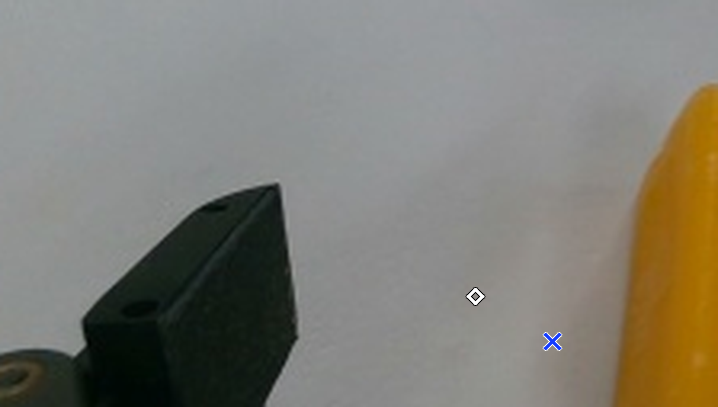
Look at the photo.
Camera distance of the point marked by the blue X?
21.4 centimeters

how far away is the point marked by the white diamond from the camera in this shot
22.3 centimeters

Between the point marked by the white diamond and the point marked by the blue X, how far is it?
2.9 centimeters

